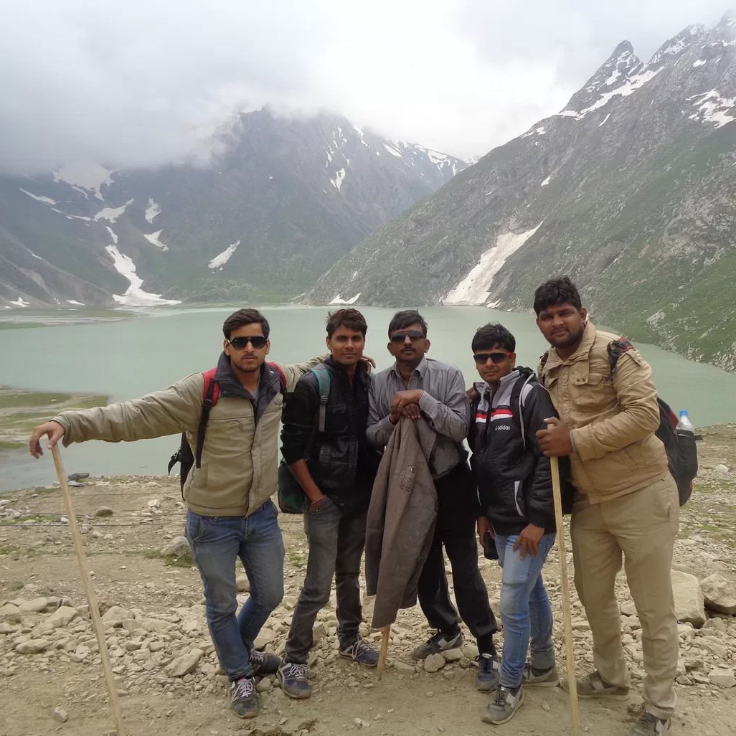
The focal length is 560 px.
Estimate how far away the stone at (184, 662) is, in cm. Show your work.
Edges: (166, 673), (203, 653)
Physical size ≈ 37.7 cm
Apparent size = √((203 − 166)² + (673 − 653)²) = 42 px
Depth = focal length × physical size / apparent size = 560 × 37.7 / 42 = 502.7 cm
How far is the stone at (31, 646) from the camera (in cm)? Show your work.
Edges: (15, 648), (48, 644)
Physical size ≈ 31.8 cm
Apparent size = √((48 − 15)² + (648 − 644)²) = 33 px
Depth = focal length × physical size / apparent size = 560 × 31.8 / 33 = 539.6 cm
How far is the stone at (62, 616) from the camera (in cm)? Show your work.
Edges: (53, 626), (73, 607)
Physical size ≈ 29.0 cm
Apparent size = √((73 − 53)² + (626 − 607)²) = 28 px
Depth = focal length × physical size / apparent size = 560 × 29.0 / 28 = 580.0 cm
